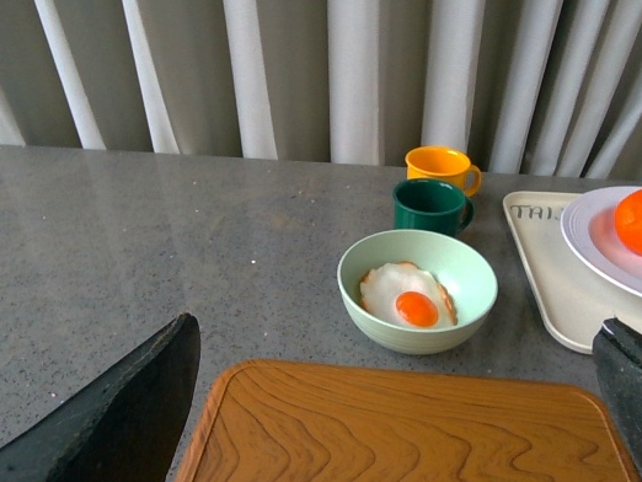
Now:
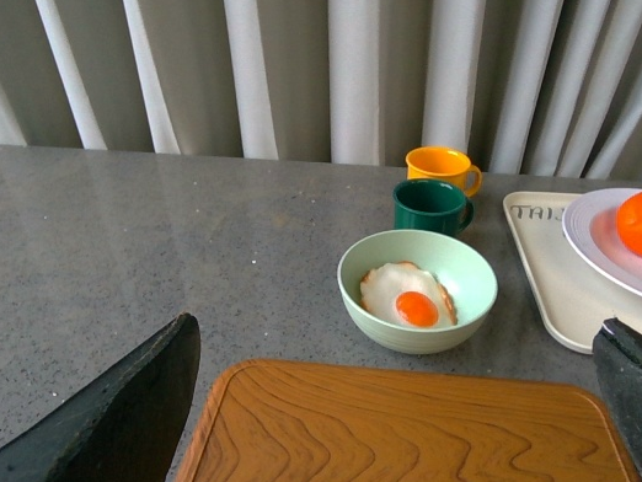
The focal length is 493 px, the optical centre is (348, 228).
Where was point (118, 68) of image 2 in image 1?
[117, 67]
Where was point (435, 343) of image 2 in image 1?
[436, 343]
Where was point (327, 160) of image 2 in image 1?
[327, 160]
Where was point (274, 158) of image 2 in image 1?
[274, 157]
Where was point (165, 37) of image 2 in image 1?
[164, 37]
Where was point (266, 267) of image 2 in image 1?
[265, 267]
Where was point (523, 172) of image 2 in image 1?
[522, 172]
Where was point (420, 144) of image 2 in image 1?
[419, 144]
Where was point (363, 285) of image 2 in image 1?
[363, 285]
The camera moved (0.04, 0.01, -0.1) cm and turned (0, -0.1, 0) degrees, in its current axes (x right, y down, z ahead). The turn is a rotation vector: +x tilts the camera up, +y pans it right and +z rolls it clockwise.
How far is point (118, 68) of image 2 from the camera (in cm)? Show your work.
Match in image 1: (117, 67)
Lens distortion: small
Without the rotation = (117, 67) rotated by (0, 0.1, 0) degrees = (118, 67)
Disparity in y = 67 − 68 = -1 px, too small to triangulate
Estimated depth ≈ 70.1 cm
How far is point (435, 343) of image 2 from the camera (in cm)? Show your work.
Match in image 1: (436, 343)
Lens distortion: small
Without the rotation = (436, 343) rotated by (0, 0.1, 0) degrees = (437, 343)
Disparity in x = 437 − 435 = 2 px, too small to triangulate
Estimated depth ≈ 36.9 cm
